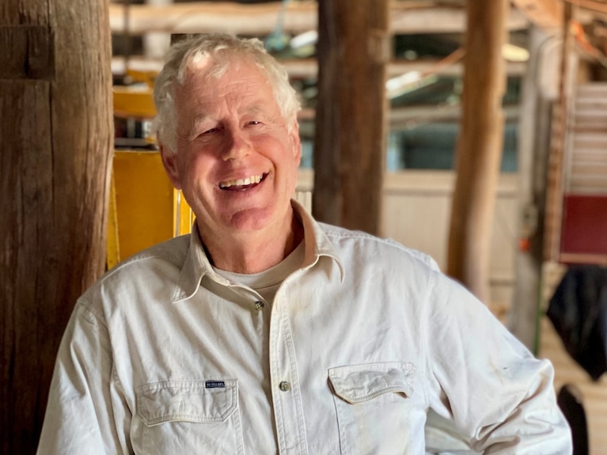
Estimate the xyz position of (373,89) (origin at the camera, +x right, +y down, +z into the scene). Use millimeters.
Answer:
(360, -705, 3879)

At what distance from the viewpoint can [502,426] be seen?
155 cm

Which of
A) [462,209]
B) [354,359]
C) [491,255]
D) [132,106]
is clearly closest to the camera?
[354,359]

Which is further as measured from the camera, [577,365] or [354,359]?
[577,365]

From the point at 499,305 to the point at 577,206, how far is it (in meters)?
1.07

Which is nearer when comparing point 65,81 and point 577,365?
point 65,81

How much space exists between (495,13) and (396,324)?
12.6 ft

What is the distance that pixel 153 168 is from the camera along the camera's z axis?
81.4 inches

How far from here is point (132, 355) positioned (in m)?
1.50

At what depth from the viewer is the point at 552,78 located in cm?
630

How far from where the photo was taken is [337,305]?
1.53 meters

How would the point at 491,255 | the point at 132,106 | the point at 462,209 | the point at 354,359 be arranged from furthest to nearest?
the point at 491,255 > the point at 462,209 > the point at 132,106 > the point at 354,359

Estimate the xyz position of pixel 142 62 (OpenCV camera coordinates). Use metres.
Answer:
(-1.44, -1.49, 6.78)

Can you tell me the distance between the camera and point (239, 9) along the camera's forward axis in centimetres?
611

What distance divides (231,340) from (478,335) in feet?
1.65

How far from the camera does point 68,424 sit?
4.67 ft

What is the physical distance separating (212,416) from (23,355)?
0.58 metres

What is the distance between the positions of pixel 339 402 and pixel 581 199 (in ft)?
17.2

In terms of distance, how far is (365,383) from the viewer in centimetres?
148

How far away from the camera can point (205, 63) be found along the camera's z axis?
154cm

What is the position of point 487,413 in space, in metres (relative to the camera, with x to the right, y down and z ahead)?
(0.38, 0.38, 1.55)

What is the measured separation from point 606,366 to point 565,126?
2080mm

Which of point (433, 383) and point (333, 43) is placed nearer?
point (433, 383)
